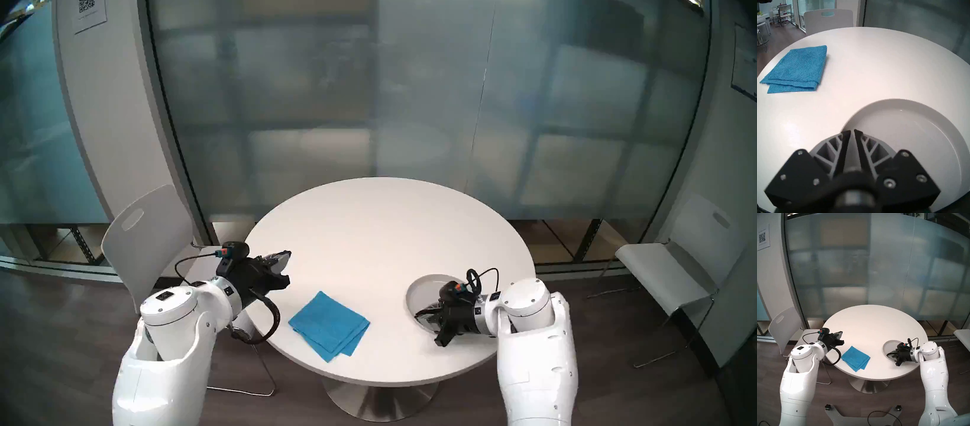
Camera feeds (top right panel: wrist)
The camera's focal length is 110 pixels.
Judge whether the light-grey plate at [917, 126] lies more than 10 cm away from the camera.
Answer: yes
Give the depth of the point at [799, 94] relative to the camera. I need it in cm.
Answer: 17.1 cm
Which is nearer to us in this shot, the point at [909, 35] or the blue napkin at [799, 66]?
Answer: the blue napkin at [799, 66]
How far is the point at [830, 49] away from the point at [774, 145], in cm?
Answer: 29.7 cm
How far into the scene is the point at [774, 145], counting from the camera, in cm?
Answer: 11.1 cm
